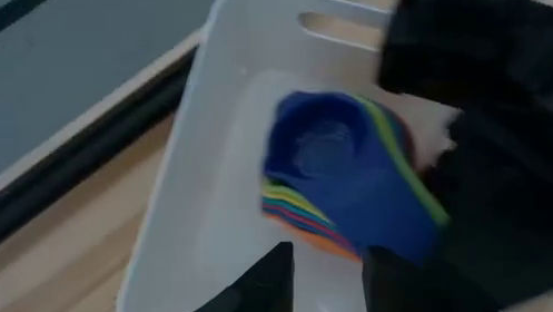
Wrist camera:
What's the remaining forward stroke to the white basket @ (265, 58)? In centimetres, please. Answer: 17.8 centimetres.
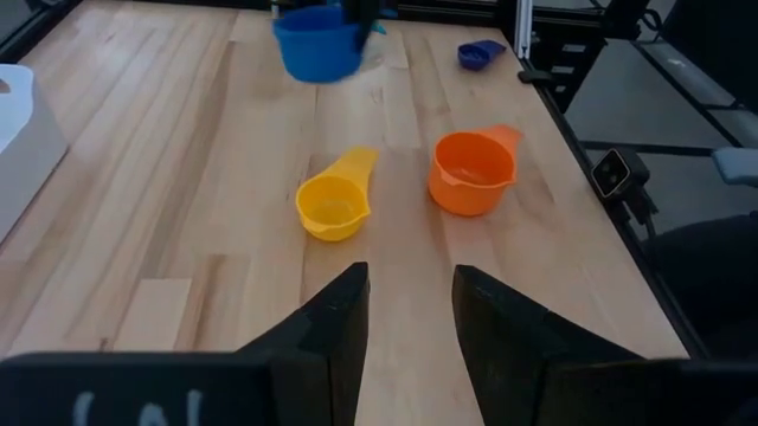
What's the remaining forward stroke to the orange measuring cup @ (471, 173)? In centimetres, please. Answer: 33.3 centimetres.
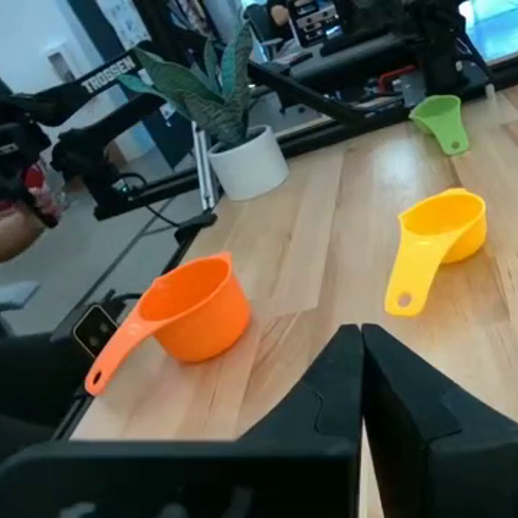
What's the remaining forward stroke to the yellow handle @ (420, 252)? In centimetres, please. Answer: 22.2 centimetres.
